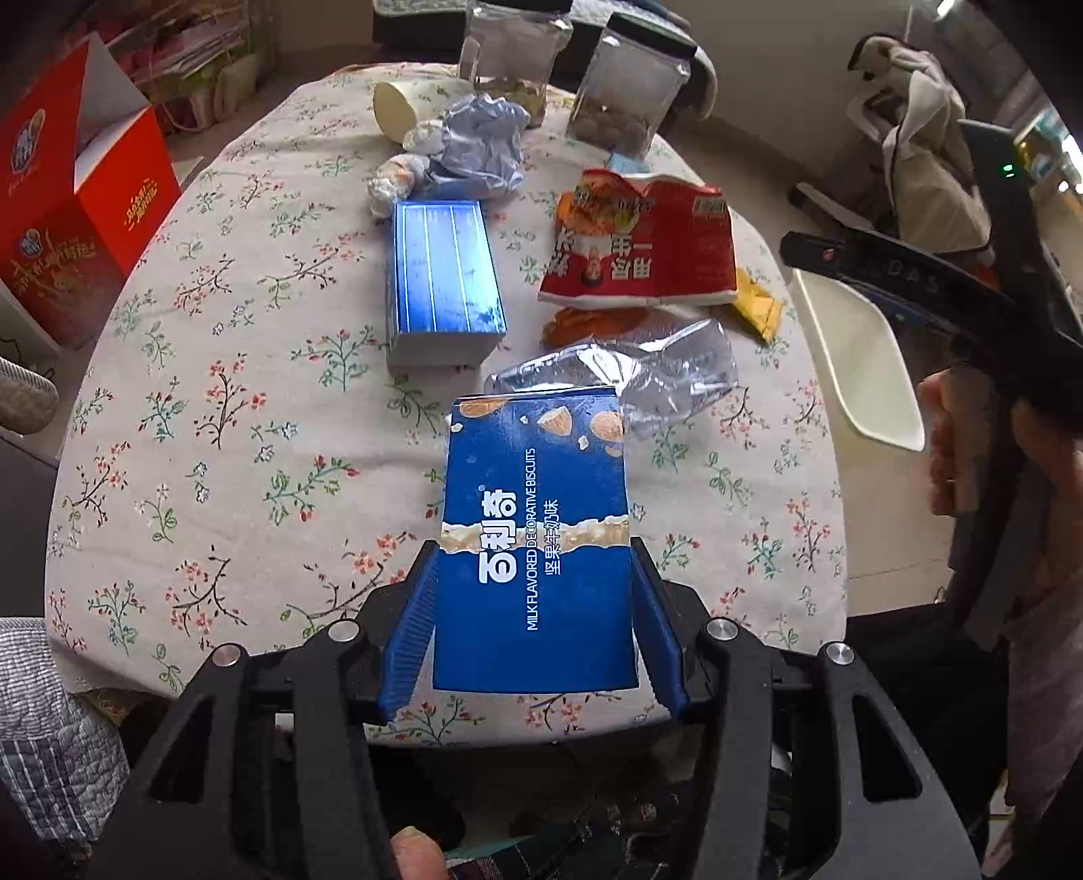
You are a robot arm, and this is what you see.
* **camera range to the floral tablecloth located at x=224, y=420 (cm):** 20.7
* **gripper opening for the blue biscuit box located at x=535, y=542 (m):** 0.055
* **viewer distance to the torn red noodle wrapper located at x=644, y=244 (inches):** 9.9
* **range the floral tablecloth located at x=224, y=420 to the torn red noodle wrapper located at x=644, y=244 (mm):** 296
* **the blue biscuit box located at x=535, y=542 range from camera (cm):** 11.5
